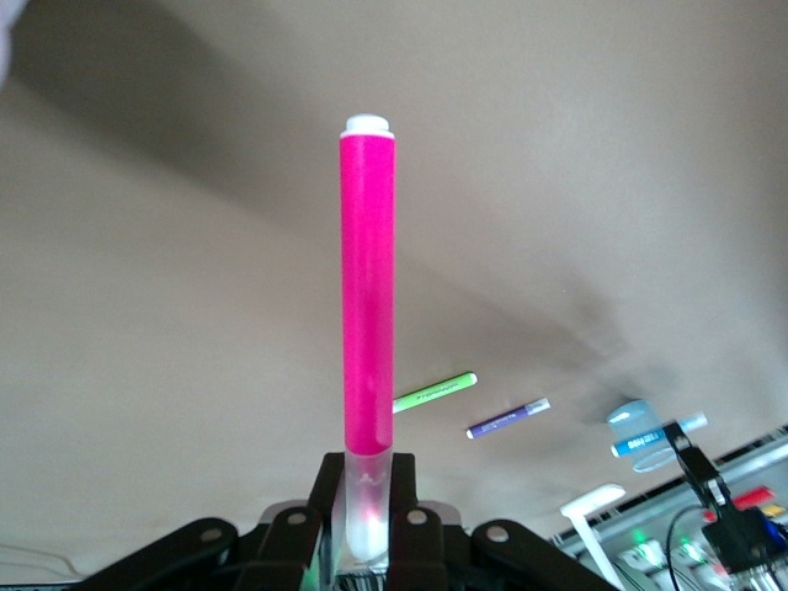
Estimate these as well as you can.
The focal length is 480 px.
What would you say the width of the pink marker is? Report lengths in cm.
It's about 1.3cm across.
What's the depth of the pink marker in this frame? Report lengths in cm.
Close to 11.2cm.
